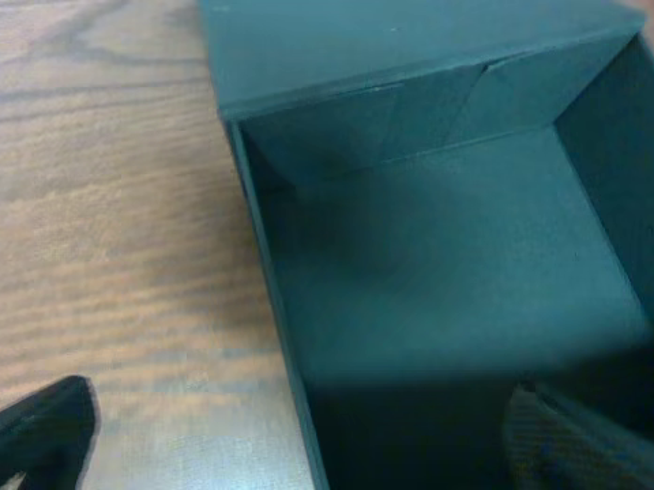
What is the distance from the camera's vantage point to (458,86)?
0.215m

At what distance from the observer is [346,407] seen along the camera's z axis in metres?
0.225

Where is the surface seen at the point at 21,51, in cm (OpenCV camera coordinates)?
(-20.6, -13.1, 28.2)

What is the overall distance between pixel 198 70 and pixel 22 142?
11.9 cm

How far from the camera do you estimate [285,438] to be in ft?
0.732

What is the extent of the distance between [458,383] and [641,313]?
0.352ft

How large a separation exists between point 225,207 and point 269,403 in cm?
11.3

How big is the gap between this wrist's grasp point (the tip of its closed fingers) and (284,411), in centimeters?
14.2

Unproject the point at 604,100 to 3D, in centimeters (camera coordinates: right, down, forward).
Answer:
(14.6, -7.6, 24.1)

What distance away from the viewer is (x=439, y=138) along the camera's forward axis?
0.258 meters

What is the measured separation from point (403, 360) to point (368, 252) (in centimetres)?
6.1

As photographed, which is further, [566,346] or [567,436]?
[566,346]

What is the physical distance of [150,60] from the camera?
286 mm

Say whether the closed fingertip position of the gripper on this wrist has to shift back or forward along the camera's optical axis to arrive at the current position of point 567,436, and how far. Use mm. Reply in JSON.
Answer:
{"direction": "back", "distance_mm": 17}

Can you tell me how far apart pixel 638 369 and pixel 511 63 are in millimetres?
168

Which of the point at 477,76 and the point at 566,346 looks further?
the point at 566,346

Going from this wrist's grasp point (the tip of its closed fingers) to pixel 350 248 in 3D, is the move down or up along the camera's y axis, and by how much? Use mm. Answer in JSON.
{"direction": "up", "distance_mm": 32}

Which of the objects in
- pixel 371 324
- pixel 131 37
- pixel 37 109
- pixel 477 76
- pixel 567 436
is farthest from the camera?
pixel 131 37

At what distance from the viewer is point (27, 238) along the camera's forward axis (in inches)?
9.64

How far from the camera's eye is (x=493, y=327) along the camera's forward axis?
0.788ft

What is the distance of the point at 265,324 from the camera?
239mm

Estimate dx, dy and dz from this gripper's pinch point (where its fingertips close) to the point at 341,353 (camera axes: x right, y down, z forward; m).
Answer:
(0.014, 0.023, 0.138)

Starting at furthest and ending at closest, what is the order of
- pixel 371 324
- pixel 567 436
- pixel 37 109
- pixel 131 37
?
pixel 131 37 → pixel 37 109 → pixel 371 324 → pixel 567 436

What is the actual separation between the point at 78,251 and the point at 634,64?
305 mm

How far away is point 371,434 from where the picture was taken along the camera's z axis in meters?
0.222

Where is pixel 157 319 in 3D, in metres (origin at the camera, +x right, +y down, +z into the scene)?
(-0.093, 0.041, 0.236)

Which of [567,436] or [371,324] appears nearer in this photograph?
[567,436]
